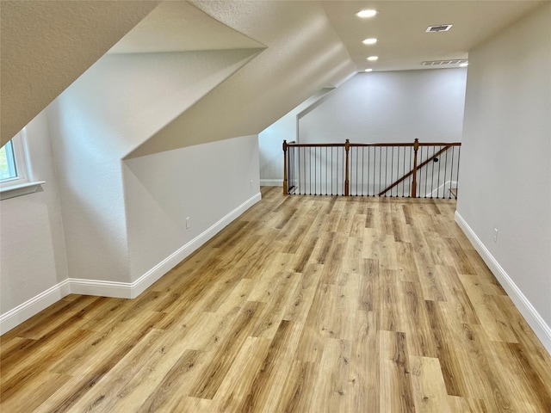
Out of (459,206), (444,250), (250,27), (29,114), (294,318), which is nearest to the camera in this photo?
(29,114)

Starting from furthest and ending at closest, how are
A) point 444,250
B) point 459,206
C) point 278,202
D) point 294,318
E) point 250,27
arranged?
point 278,202, point 459,206, point 444,250, point 294,318, point 250,27

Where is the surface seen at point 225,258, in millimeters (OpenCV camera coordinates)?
(-520, 547, 4387)

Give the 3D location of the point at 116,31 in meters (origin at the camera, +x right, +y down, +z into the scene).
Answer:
(-0.64, -0.70, 1.67)

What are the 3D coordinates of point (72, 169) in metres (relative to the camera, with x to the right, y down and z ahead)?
(-1.59, -0.29, 3.28)

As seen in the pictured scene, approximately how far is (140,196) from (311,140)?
6.09m

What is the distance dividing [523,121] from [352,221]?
279 cm

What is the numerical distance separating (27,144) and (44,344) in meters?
1.42

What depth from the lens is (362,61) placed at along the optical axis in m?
6.38

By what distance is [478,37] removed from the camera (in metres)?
4.33

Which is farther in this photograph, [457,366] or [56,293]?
[56,293]

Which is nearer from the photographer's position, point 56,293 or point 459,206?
point 56,293

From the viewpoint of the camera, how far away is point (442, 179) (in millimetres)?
8883

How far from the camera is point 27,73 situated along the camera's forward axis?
1547 mm

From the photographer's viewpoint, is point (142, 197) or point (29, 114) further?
point (142, 197)

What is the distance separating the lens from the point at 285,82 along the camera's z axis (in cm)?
469

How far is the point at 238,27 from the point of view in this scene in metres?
2.37

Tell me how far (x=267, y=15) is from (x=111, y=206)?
1881mm

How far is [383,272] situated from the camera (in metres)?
3.95

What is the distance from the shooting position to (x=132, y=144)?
3180 mm

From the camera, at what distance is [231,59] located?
299 cm

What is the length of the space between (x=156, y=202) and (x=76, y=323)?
1196mm

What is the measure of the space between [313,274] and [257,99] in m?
1.98
